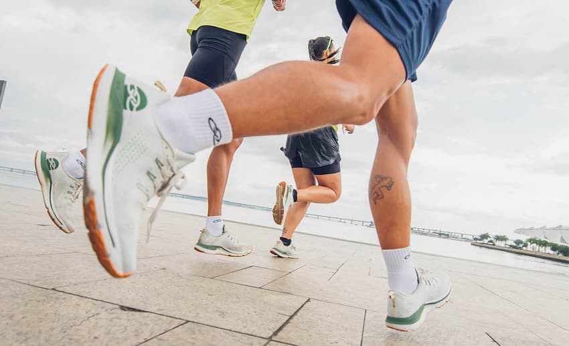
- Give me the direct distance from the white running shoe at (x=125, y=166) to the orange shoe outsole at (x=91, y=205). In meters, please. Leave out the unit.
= 0.073
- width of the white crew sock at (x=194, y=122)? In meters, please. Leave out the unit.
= 0.087
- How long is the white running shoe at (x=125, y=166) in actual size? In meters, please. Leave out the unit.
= 0.275
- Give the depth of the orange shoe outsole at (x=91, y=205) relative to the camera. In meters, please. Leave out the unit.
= 0.560
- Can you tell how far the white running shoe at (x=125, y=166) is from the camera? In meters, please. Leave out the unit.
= 0.603
